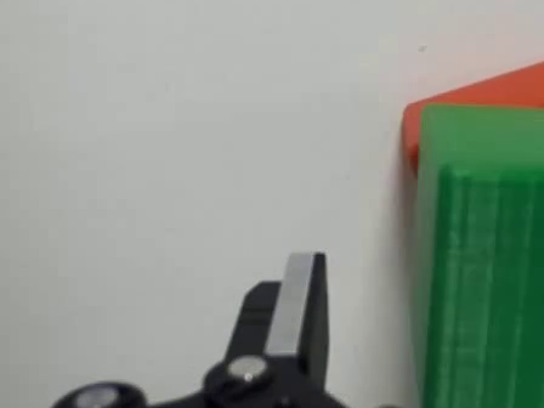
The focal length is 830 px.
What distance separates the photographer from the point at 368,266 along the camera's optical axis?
0.787ft

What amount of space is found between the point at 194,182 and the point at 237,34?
0.143 ft

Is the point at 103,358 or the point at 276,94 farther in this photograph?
the point at 103,358

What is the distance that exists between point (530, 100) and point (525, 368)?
0.228 ft

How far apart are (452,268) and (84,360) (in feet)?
0.515

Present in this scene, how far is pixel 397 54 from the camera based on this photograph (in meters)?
0.220

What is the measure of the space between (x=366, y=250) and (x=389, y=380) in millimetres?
43

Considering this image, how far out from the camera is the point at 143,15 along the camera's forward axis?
0.739 feet

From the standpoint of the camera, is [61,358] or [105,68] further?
[61,358]

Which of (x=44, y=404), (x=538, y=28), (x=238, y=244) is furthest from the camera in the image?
(x=44, y=404)

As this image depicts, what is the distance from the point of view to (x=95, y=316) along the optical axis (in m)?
0.255

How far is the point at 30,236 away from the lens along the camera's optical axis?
0.249m

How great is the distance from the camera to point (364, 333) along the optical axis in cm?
24.7

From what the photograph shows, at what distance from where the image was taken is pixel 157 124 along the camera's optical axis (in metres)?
0.234

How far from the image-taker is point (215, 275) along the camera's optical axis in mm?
246

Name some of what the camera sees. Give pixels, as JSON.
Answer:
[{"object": "orange cube", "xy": [520, 89]}]

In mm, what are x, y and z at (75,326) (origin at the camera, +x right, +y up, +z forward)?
(-56, -36, 256)

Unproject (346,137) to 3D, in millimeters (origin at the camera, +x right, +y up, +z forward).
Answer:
(21, 18, 229)
